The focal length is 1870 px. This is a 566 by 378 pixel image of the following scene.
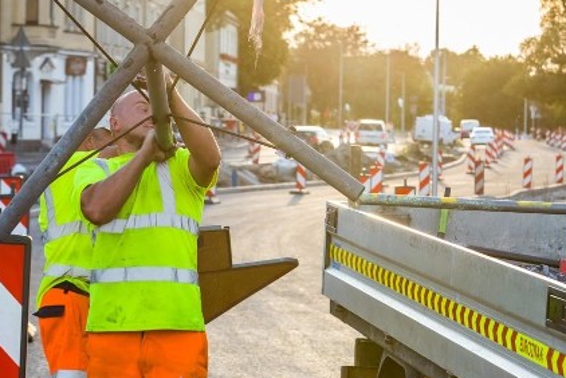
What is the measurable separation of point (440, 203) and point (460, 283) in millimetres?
2310

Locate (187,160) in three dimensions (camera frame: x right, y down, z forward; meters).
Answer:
(-0.37, -0.11, 7.26)

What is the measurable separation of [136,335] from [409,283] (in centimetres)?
111

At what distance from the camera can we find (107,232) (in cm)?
722

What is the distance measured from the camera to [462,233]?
825cm

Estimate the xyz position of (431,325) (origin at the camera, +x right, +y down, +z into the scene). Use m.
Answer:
(0.50, 0.46, 6.32)

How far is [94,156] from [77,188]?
204 millimetres

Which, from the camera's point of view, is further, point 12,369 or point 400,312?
point 12,369

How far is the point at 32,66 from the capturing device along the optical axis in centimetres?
7944

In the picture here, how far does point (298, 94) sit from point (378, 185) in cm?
1812

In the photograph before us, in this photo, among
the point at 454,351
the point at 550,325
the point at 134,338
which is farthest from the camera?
the point at 134,338

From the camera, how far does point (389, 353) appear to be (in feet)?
23.1

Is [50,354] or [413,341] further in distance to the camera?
[50,354]

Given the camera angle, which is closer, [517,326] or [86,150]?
[517,326]

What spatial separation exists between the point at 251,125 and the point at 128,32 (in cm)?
60

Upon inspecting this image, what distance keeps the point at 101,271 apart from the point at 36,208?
29202 mm

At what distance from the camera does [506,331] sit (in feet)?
17.9

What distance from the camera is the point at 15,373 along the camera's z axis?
8203 millimetres

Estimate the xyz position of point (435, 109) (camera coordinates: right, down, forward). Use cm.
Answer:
(283, -148, 3477)

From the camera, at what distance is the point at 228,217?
36014mm

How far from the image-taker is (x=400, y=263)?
6.79m

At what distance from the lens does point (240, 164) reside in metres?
62.2

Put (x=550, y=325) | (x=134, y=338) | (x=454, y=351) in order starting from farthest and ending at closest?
1. (x=134, y=338)
2. (x=454, y=351)
3. (x=550, y=325)
